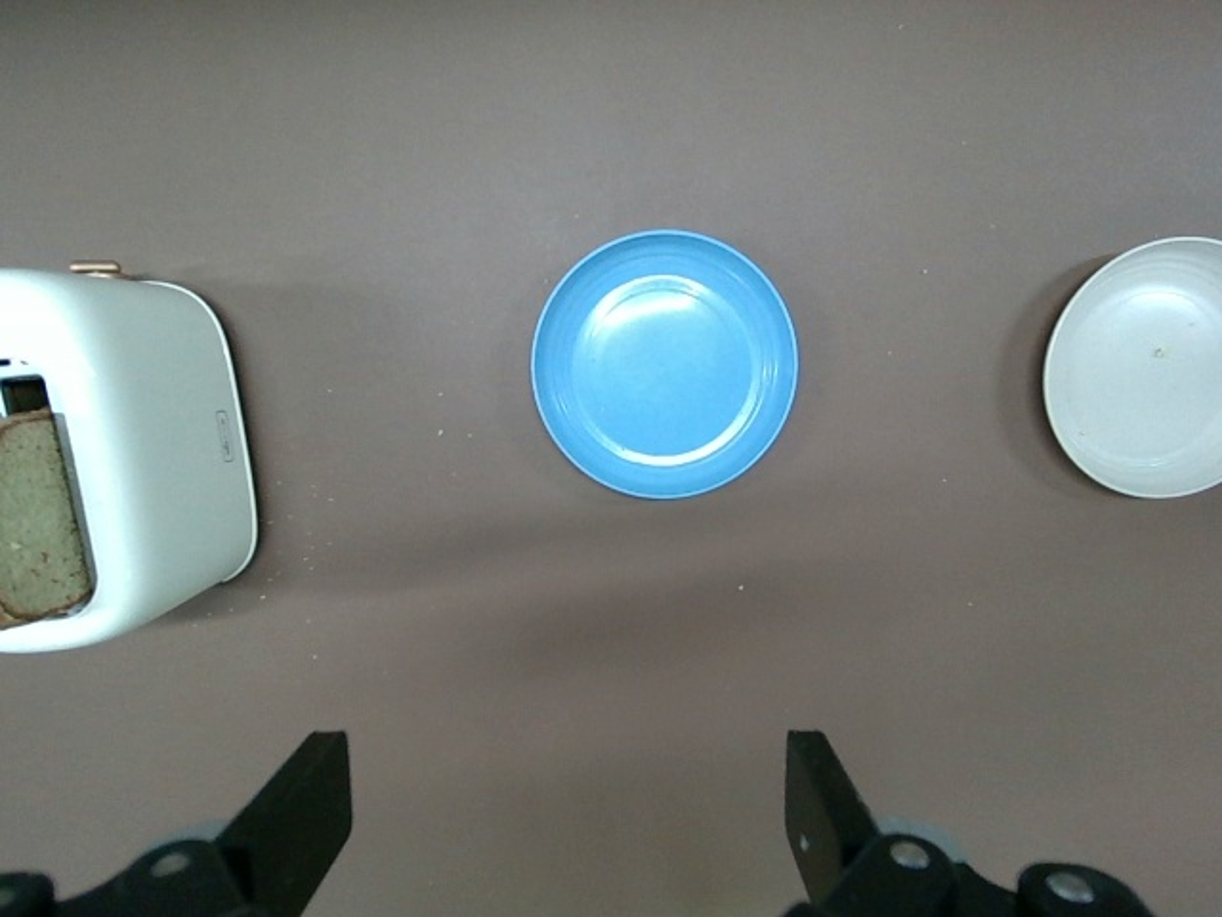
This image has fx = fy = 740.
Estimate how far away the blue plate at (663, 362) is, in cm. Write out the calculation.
Actual size ≈ 19.8 cm
Opposite edges: (665, 232), (665, 497)
Apparent size = 497 - 232 = 265 px
Distance = focal length * actual size / apparent size = 740 * 19.8 / 265 = 55.3 cm
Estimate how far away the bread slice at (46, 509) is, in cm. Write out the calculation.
Actual size ≈ 11.4 cm
Opposite edges: (46, 409), (46, 616)
Apparent size = 616 - 409 = 207 px
Distance = focal length * actual size / apparent size = 740 * 11.4 / 207 = 40.8 cm
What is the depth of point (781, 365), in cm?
55.8
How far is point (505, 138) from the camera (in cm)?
54.6
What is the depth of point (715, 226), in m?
0.559
